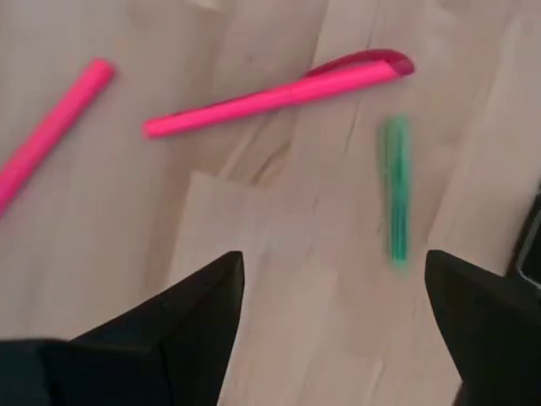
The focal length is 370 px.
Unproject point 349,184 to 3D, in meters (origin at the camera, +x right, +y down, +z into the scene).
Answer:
(0.044, -0.010, 0.196)

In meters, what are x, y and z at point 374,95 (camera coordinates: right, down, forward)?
(0.055, -0.056, 0.187)

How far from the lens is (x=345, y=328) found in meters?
0.214

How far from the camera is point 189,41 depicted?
0.596ft

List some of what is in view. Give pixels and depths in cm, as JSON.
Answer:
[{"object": "green marker", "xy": [395, 193], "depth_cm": 19.6}]

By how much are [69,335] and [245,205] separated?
12.2cm

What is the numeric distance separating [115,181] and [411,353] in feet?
0.653

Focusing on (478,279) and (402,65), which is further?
(402,65)

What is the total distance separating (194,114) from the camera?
18.1cm

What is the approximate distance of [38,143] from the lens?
18.5 centimetres

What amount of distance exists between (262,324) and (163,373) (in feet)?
0.519

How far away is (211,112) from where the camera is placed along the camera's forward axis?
0.181m

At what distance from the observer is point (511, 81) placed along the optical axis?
7.32 inches

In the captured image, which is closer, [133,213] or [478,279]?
[478,279]

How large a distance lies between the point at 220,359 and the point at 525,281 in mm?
191

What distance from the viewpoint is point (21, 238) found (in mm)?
200

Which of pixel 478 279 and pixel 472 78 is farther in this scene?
pixel 472 78

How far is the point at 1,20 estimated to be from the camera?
180mm
